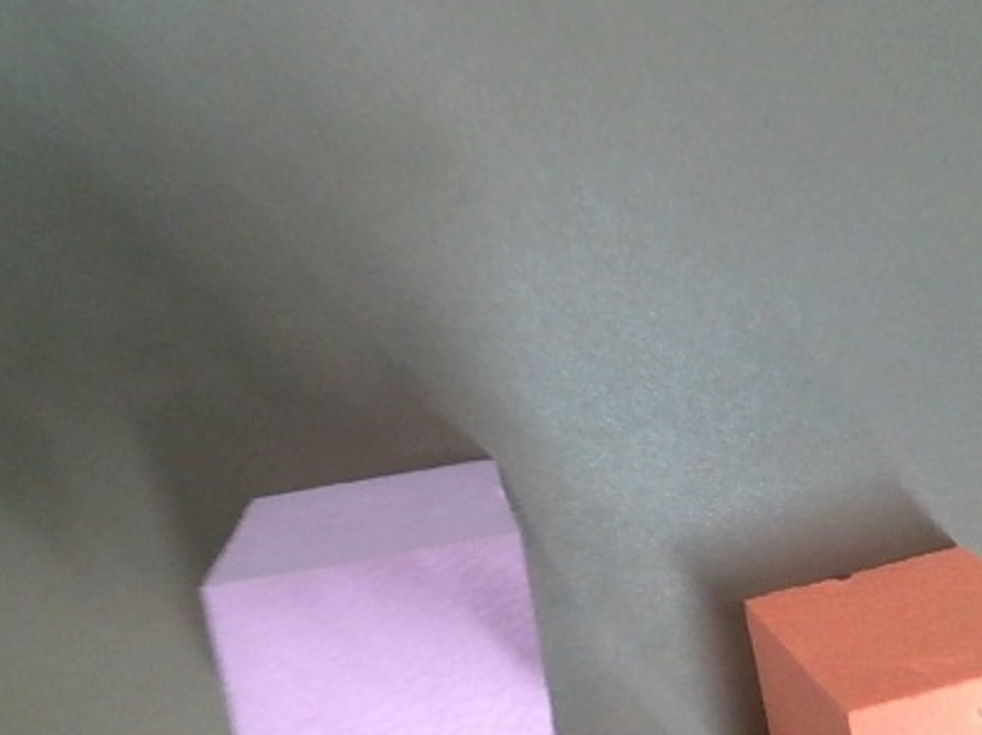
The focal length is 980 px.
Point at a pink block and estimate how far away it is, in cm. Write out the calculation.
Pixel: (371, 615)
Endpoints: (226, 695), (538, 638)
Span in pixels = √((538 − 226)² + (695 − 638)²) = 317 px
Real span ≈ 5.7 cm
Depth = focal length × real span / span in pixels = 980 × 5.7 / 317 = 17.6 cm
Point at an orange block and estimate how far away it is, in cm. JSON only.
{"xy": [948, 711], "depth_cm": 19.2}
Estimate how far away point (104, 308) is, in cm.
22.3
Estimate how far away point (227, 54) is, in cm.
21.7
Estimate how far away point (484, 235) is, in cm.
22.8
